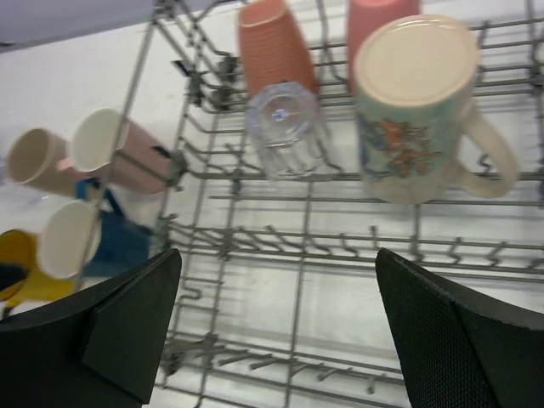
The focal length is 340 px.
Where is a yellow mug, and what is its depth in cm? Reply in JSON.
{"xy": [18, 244], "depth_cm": 41.2}
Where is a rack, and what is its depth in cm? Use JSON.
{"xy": [205, 354], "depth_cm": 37.7}
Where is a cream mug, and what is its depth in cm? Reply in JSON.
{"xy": [416, 67], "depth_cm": 20.6}
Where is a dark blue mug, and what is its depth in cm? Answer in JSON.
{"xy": [120, 242], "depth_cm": 36.2}
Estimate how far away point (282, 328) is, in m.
0.362
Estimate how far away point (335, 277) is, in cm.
36.0
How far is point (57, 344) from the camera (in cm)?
7.3
